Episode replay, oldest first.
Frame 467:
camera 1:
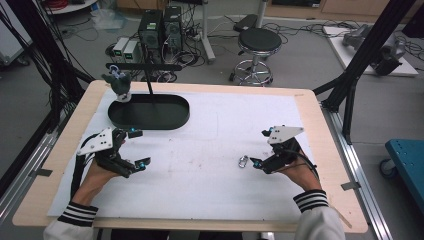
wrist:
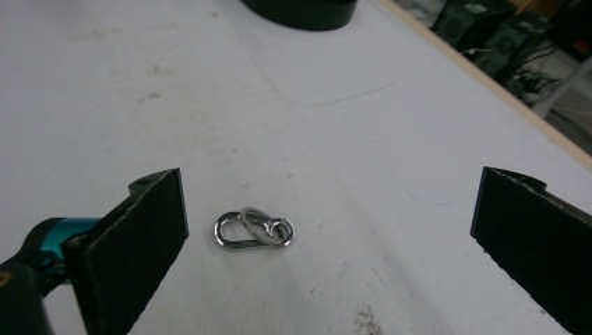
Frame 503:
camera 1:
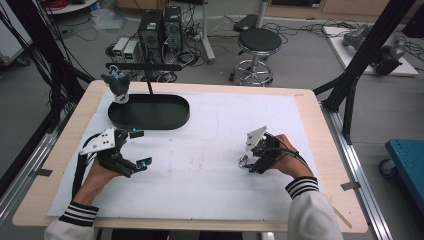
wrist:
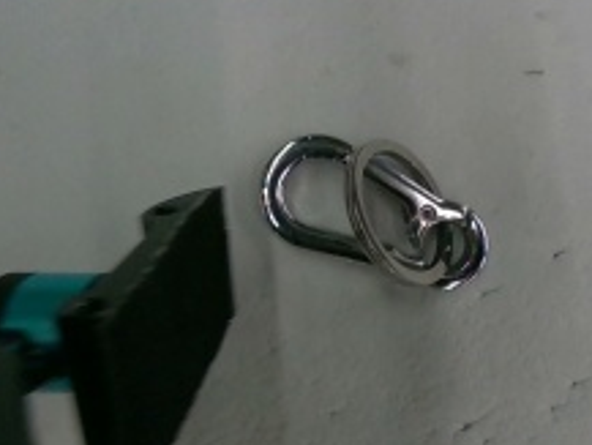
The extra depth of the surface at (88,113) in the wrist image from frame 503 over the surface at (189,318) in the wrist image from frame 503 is 40 mm.
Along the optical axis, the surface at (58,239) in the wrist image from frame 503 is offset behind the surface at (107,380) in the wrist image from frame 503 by 55 mm.
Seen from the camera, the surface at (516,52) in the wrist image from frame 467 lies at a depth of 1363 mm.
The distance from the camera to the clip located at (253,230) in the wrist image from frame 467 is 185 mm.
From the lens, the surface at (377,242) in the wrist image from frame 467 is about 202 mm away.
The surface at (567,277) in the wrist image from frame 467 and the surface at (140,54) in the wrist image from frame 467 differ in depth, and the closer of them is the surface at (567,277) in the wrist image from frame 467.
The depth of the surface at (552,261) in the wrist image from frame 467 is 65 mm.
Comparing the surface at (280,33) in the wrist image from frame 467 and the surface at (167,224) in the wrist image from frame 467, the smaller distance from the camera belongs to the surface at (167,224) in the wrist image from frame 467.
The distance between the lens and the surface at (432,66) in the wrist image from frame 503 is 130 mm.
